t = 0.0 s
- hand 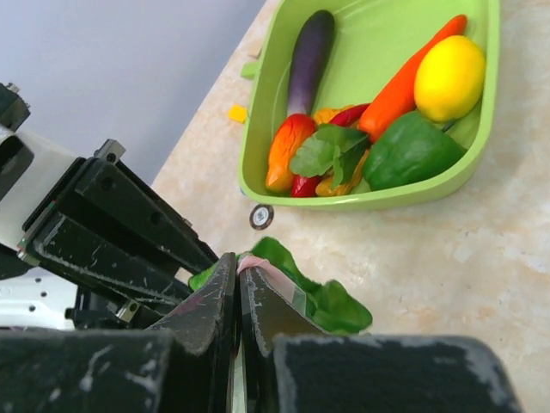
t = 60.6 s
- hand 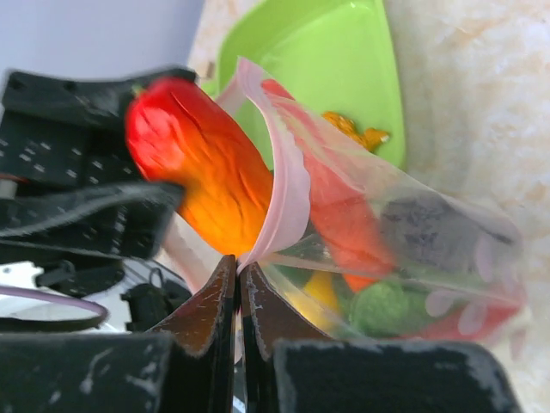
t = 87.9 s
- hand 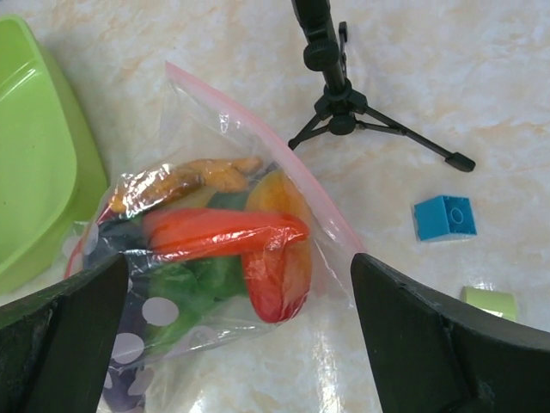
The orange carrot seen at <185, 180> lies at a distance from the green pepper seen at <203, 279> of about 8 cm.
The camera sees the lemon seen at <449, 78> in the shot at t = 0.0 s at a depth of 37 cm.
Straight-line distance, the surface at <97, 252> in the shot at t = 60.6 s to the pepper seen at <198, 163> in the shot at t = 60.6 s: 9 cm.
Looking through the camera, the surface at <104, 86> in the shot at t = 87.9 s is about 50 cm away.
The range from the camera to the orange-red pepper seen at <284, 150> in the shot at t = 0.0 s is 47 cm.
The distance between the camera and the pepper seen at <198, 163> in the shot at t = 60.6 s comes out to 17 cm.
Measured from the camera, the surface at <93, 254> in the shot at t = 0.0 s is 18 cm away.
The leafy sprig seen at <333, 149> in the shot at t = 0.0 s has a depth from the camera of 41 cm.
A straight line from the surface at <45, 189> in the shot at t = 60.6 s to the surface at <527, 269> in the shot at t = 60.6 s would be 43 cm long.
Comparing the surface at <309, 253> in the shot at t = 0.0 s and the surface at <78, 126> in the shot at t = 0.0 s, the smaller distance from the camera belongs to the surface at <309, 253> in the shot at t = 0.0 s.
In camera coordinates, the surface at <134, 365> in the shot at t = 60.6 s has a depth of 3 cm.
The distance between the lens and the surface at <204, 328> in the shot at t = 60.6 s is 8 cm.
